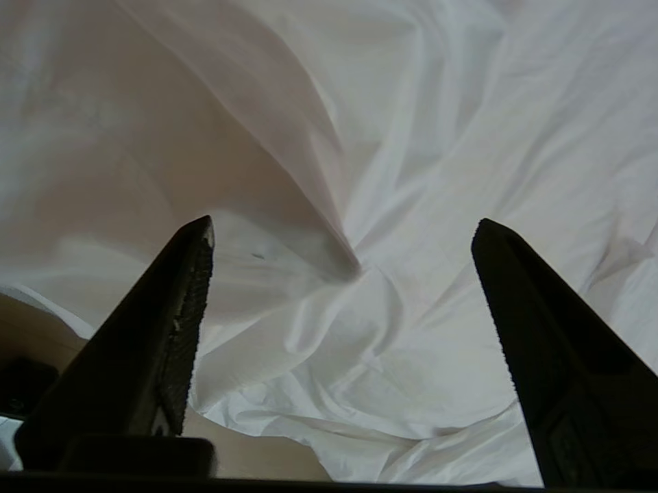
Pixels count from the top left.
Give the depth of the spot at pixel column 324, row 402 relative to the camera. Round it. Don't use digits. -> Sixty-seven centimetres.
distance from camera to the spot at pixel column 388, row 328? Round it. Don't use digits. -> Forty-four centimetres.
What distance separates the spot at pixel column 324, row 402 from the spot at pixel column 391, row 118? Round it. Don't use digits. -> Forty-nine centimetres.
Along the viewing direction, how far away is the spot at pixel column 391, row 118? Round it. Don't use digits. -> Thirty centimetres.
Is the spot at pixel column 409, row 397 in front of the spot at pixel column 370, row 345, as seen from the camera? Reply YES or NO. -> NO.
